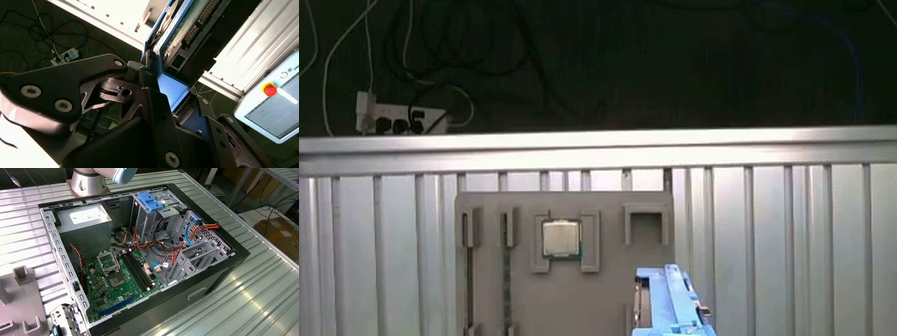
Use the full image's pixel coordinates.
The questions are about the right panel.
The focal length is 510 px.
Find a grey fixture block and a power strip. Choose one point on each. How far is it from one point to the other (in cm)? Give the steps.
Grey fixture block: pixel (564, 317), depth ≈ 48.2 cm
Power strip: pixel (387, 110), depth ≈ 128.5 cm
Gap across the image ≈ 66.4 cm
Depth gap = 128.5 - 48.2 = 80.3 cm
Total distance = sqrt(gap across the image^2 + depth gap^2) = sqrt(66.4^2 + 80.3^2) = 104.2 cm
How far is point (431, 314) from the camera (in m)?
0.488
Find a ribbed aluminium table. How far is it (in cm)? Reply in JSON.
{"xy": [853, 297], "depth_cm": 50.8}
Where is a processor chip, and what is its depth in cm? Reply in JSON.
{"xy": [561, 237], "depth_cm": 47.1}
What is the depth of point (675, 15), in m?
1.327
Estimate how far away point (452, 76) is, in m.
1.305
